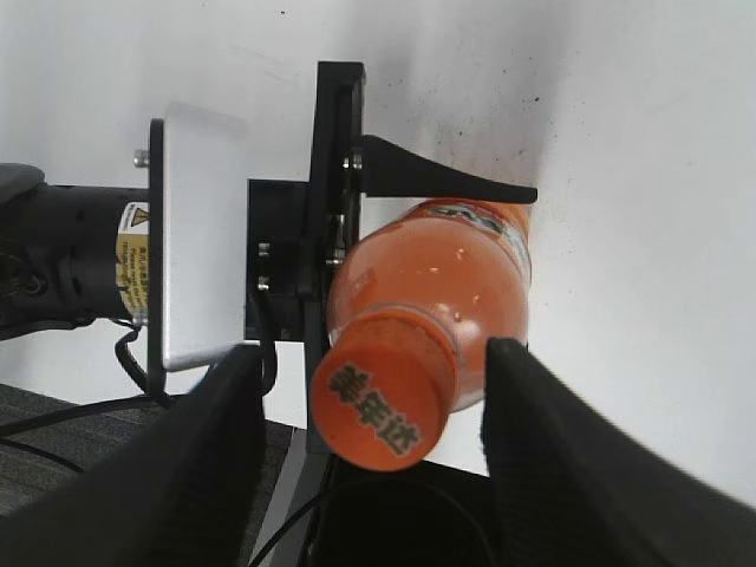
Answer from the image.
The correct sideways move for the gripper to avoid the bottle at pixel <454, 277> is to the left.
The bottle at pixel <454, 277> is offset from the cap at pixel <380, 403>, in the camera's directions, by 1.9 centimetres to the right, 2.4 centimetres up and 3.4 centimetres forward.
